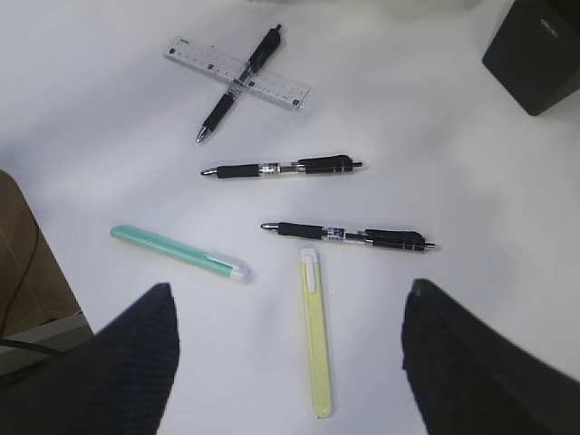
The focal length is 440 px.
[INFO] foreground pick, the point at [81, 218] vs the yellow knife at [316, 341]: yellow knife at [316, 341]
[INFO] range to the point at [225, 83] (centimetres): 44.2
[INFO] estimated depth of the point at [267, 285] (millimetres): 377
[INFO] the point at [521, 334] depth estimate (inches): 13.8
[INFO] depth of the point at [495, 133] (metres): 0.404
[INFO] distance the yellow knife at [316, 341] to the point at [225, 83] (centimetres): 25.9
